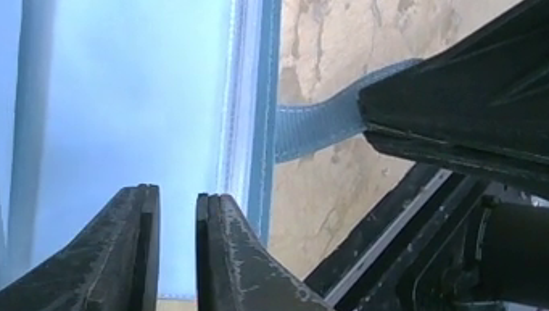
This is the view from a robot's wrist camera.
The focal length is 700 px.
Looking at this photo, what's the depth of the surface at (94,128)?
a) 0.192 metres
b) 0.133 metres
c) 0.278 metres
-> a) 0.192 metres
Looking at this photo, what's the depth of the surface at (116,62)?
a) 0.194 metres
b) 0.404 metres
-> a) 0.194 metres
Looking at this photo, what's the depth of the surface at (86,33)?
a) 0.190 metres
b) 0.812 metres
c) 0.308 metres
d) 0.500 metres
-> a) 0.190 metres
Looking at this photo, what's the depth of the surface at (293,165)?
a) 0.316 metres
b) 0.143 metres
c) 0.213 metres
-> a) 0.316 metres
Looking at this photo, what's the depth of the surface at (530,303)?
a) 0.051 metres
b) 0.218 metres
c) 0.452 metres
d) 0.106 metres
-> c) 0.452 metres
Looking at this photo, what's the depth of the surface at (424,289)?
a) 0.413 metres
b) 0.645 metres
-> a) 0.413 metres
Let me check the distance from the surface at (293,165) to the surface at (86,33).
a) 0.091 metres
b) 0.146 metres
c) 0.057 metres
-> b) 0.146 metres
